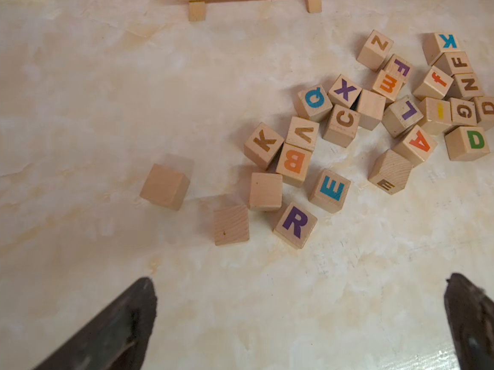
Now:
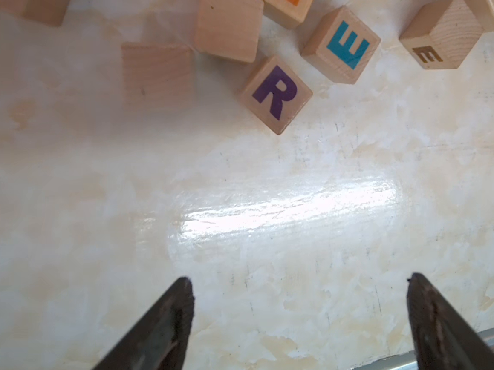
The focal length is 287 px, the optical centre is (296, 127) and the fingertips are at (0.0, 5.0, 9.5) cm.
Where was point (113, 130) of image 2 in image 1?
[202, 267]
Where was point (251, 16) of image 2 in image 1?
[276, 183]
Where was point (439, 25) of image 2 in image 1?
[383, 166]
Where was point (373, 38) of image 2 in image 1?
[345, 181]
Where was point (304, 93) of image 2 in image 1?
[312, 219]
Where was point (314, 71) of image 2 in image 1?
[319, 209]
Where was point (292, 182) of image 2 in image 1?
[319, 291]
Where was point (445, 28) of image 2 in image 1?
[387, 167]
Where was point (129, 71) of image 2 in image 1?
[217, 223]
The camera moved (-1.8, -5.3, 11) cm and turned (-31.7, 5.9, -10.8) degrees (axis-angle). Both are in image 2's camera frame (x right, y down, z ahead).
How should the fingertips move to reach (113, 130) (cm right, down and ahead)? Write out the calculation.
In image 1: (202, 267)
Lens distortion: small
Corrected for the turn = (202, 267) rotated by (31.7, -5.9, 10.8) degrees = (168, 80)
Shift in x = 168 − 113 = 55 px
Pixels from centre = 168 − 296 = -128 px
Depth = (focal length × move right − pixels from centre × move ahead) / shift = (287 × (-1.8) − (-128) × 11) / 55 = (-516.6 − (-1408)) / 55 = 891.4 / 55 = 16.2 cm
Right of the camera = (x − centre x) × depth / focal length = (113 − 296) × 16.2 / 287 = -10.3 cm
Down from the camera = (y − centre y) × depth / focal length = (130 − 127) × 16.2 / 287 = 0.2 cm
From the fingertips = (right, down, depth) − fingertips = (-10.3, 0.2, 16.2) − (0.0, 5.0, 9.5) = (-10.3, -4.8, 6.7) cm
Between the fingers? no
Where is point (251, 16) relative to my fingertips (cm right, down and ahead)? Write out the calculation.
In image 1: (276, 183)
Lens distortion: small
Corrected for the turn = (276, 183) rotated by (31.7, -5.9, 10.8) degrees = (249, 11)
Shift in y = 11 − 16 = -5 px, too small to triangulate
Depth ≈ 14.0 cm
Right of the camera ≈ -2.2 cm
Down from the camera ≈ -5.1 cm
From the fingertips = (right, down, depth) − fingertips = (-2.2, -5.1, 14.0) − (0.0, 5.0, 9.5) = (-2.2, -10.1, 4.5) cm
Between the fingers? no
